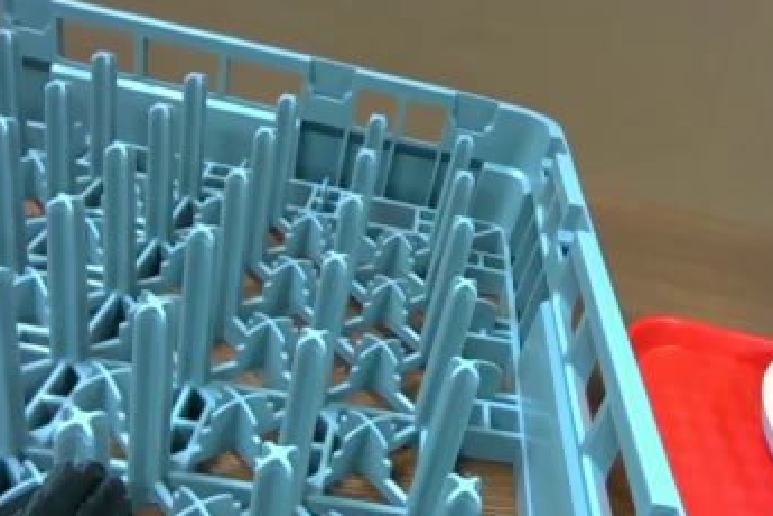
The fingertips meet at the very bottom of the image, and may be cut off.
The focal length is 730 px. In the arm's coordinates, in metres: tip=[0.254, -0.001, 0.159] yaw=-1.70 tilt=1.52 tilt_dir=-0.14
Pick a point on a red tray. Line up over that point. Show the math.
Red tray: at (704, 362)
Where the gripper would land: below the image
Error right in the image ≈ 0.190 m
Error up in the image ≈ 0.292 m
Image right, in the arm's axes = (cos(yaw), sin(yaw)) = (cos(-1.70), sin(-1.70)) = (-0.129, -0.992)
Image up, in the arm's axes = (-sin(yaw), cos(yaw)) = (0.992, -0.129)
Move = error right · image right + error up · image up = 0.190 · (-0.129, -0.992) + 0.292 · (0.992, -0.129) = (0.265, -0.226) m
New position = tip + move = (0.254, -0.001) + (0.265, -0.226) = (0.519, -0.227) m
Distance to move = √(0.265² + (-0.226)²) = 0.348 m
Lined up to begin with (within 0.02 m)? 0.348 ≥ 0.02, so no
